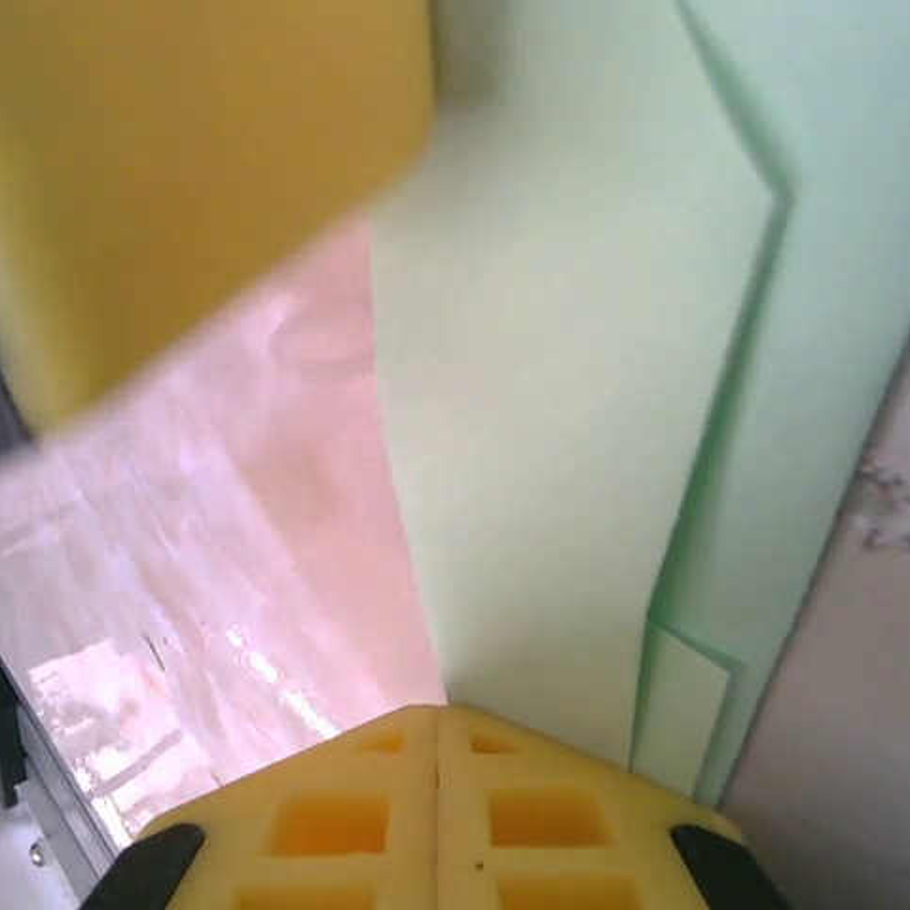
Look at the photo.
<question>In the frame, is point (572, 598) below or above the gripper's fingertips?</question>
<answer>Point (572, 598) appears above the gripper's fingertips in the frame.</answer>
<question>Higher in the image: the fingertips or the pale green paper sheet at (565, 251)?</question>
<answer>The pale green paper sheet at (565, 251) is higher in the image.</answer>
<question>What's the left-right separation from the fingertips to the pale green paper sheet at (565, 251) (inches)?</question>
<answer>0.4in to the right, approximately.</answer>
